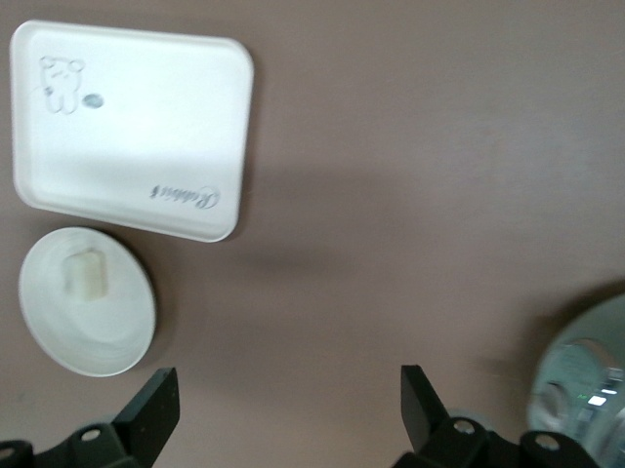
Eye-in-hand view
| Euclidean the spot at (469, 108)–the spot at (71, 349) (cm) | 57.3 |
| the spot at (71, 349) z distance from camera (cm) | 50.9 |
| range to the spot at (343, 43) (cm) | 37.7 |
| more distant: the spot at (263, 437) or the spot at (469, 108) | spot at (263, 437) |
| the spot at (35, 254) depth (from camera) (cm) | 48.4 |
